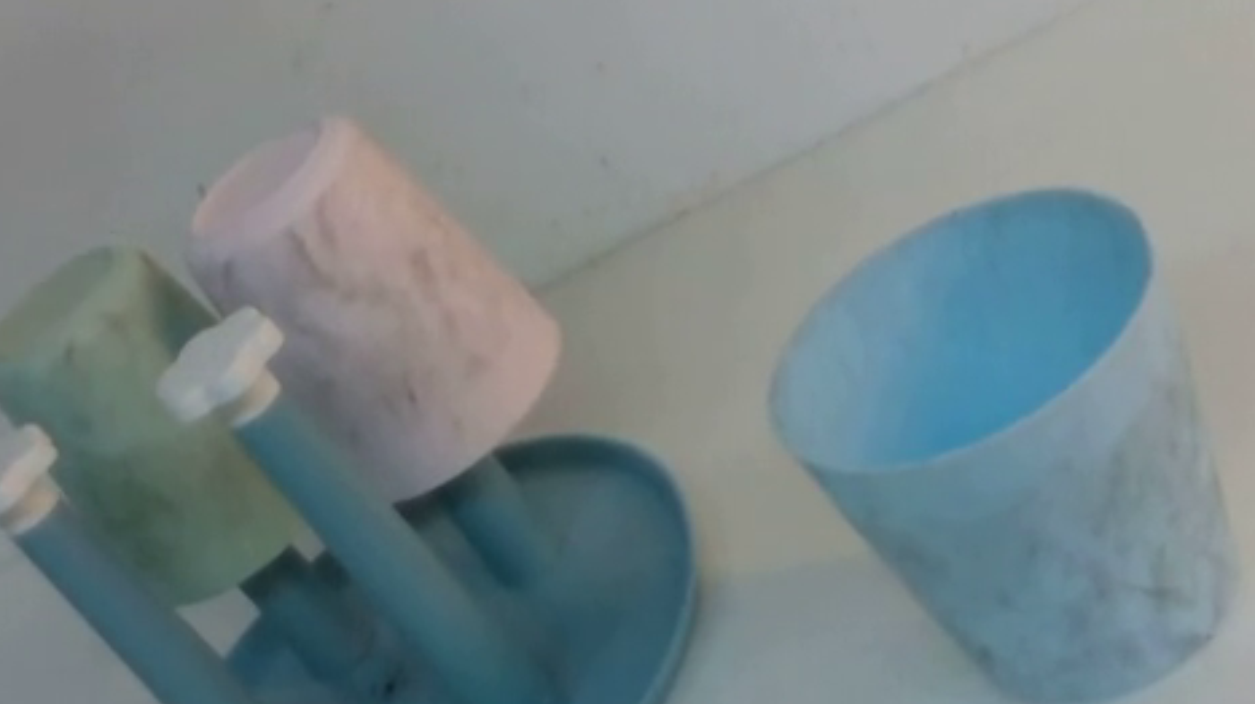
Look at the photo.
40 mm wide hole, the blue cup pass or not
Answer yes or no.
no
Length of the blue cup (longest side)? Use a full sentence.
Taking its longest dimension, the blue cup measures about 109 mm.
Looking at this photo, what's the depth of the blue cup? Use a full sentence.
Measured from the camera, the blue cup is 301 mm away.
